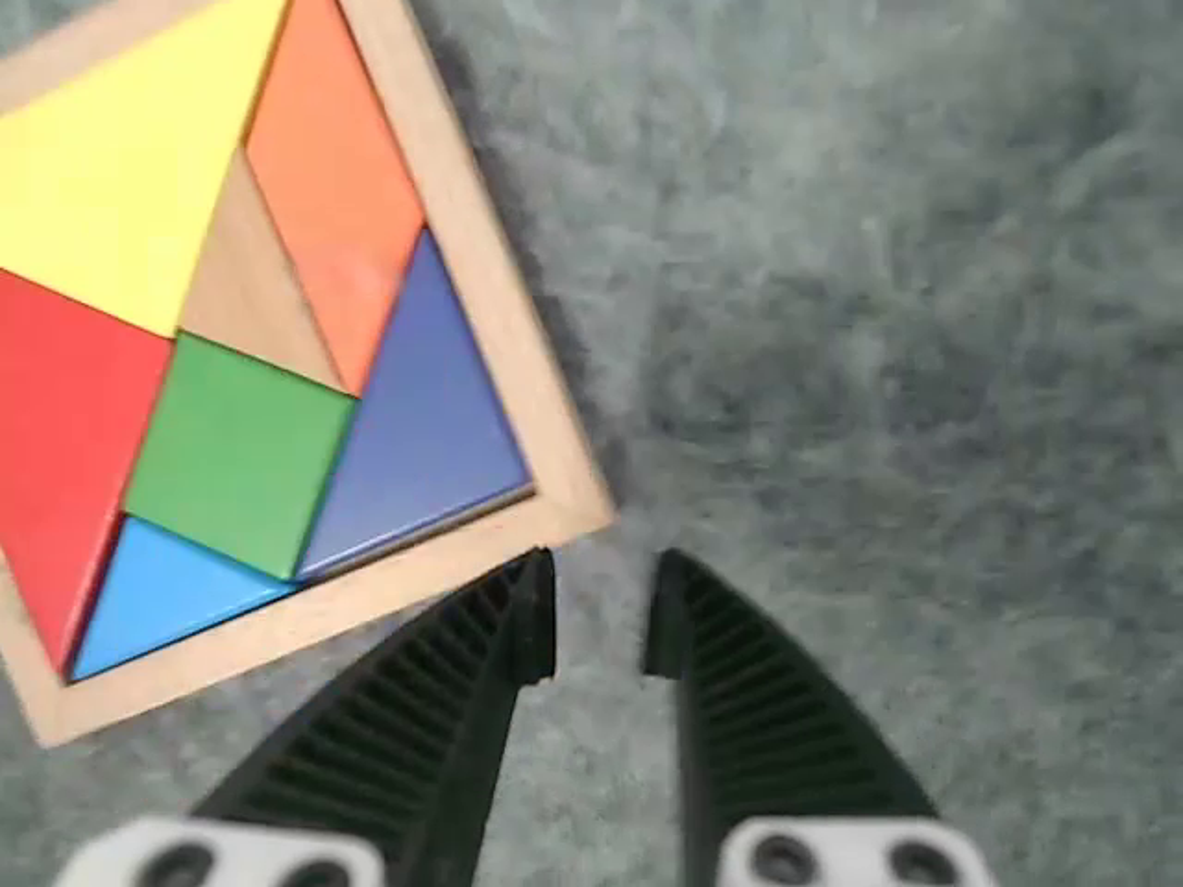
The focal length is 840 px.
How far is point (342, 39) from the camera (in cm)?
14.8
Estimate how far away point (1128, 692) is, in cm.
14.4
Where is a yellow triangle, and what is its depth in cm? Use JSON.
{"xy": [117, 157], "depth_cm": 15.6}
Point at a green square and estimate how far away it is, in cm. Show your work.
Location: (244, 435)
Opposite edges: (204, 544), (268, 365)
Size in the image = sqrt((268 - 204)^2 + (544 - 365)^2) = 190 px
Actual size ≈ 3.6 cm
Distance = focal length * actual size / size in the image = 840 * 3.6 / 190 = 15.9 cm
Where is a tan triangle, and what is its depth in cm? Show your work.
Location: (244, 305)
Opposite edges: (181, 316), (291, 269)
Size in the image = sqrt((291 - 181)^2 + (316 - 269)^2) = 120 px
Actual size ≈ 2.3 cm
Distance = focal length * actual size / size in the image = 840 * 2.3 / 120 = 16.1 cm
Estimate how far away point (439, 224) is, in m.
0.15
